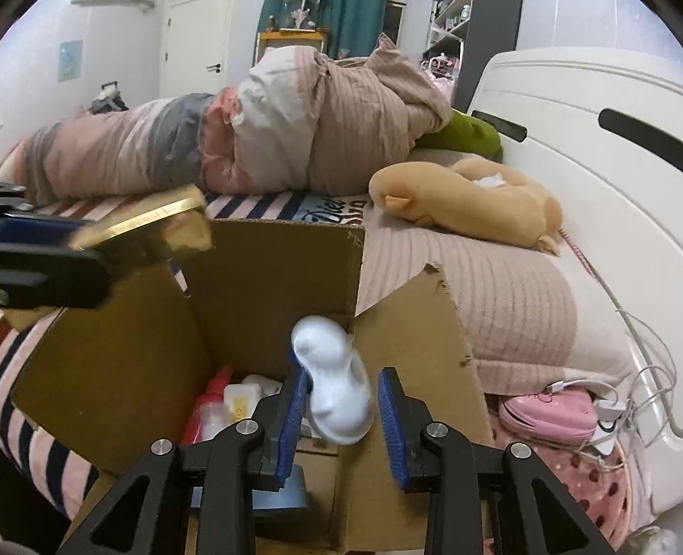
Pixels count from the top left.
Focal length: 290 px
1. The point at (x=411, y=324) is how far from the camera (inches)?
5.7 inches
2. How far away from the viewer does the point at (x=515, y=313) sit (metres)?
0.248 metres
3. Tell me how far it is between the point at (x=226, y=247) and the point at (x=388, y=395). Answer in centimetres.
13.2 centimetres
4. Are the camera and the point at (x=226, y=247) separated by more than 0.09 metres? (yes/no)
Yes
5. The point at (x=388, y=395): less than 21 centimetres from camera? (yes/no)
Yes
